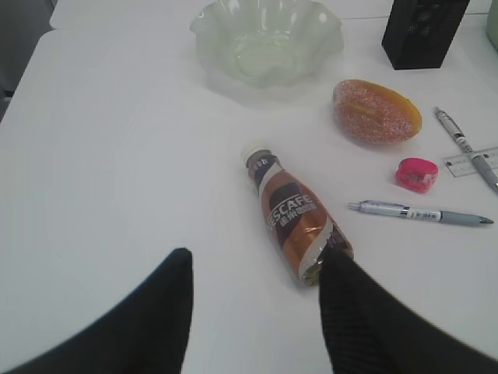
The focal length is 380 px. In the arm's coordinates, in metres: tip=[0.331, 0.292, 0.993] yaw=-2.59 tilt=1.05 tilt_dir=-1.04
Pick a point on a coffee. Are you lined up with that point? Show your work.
Coffee: at (292, 217)
Spot straight below the gripper: below the picture
Gap right in the picture ≈ 0.044 m
Gap up in the picture ≈ 0.138 m
Picture right, in the arm's axes = (cos(yaw), sin(yaw)) = (cos(-2.59), sin(-2.59)) = (-0.852, -0.524)
Picture up, in the arm's axes = (-sin(yaw), cos(yaw)) = (0.524, -0.852)
Move = gap right × picture right + gap up × picture up = 0.044 × (-0.852, -0.524) + 0.138 × (0.524, -0.852) = (0.035, -0.141) m
Target = tip + move = (0.331, 0.292) + (0.035, -0.141) = (0.366, 0.151) m
Length of the move = √(0.035² + (-0.141)²) = 0.145 m
Lined up (within 0.02 m)? 0.145 ≥ 0.02, so no
